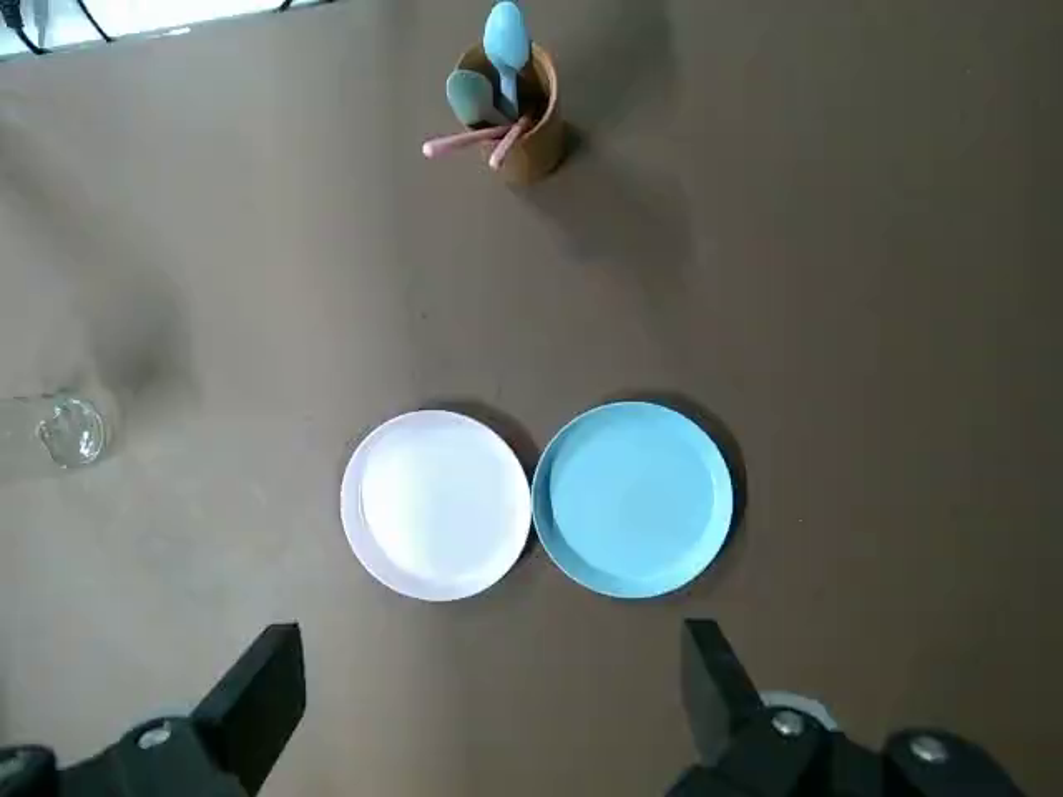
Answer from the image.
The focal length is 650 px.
depth at the white plate seen at 437,503 (centimetres) ... 62.2
the white plate seen at 437,503 est. width (centimetres) ... 18.4
